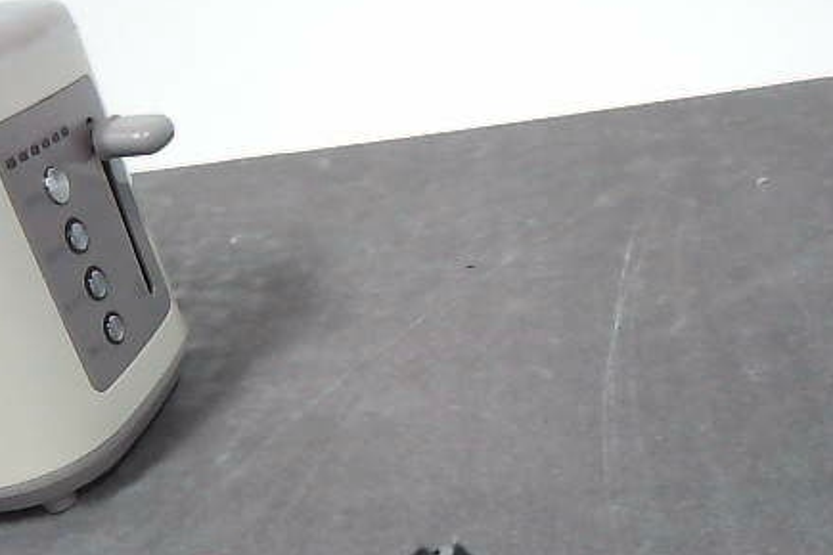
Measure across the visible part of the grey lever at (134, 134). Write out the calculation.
Physical size ≈ 3.1 cm
Endpoints: (95, 140), (172, 129)
Apparent size = √((172 − 95)² + (140 − 129)²) = 78 px
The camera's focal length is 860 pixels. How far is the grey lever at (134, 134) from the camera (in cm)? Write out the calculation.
Depth = focal length × physical size / apparent size = 860 × 3.1 / 78 = 34.2 cm
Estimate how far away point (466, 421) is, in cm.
37.9
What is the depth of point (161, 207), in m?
0.695
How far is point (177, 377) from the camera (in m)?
0.453
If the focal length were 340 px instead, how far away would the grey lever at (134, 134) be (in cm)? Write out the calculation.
Depth = focal length × physical size / apparent size = 340 × 3.1 / 78 = 13.5 cm
